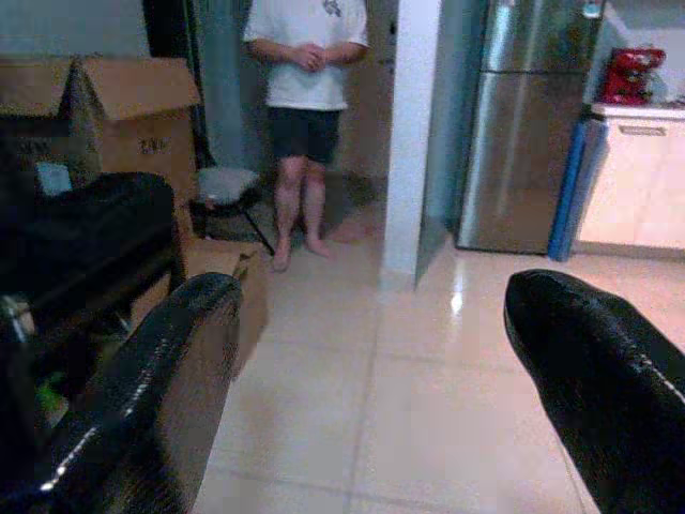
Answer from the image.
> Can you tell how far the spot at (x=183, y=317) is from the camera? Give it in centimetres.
I'd estimate 8 centimetres.
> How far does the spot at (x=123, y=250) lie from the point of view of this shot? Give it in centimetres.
Approximately 96 centimetres.
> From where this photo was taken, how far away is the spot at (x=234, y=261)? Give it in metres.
Approximately 1.28 metres.
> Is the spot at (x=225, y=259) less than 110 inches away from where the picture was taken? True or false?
True
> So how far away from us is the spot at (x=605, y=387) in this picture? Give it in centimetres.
I'd say 7 centimetres.
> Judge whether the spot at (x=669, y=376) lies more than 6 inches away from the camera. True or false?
False
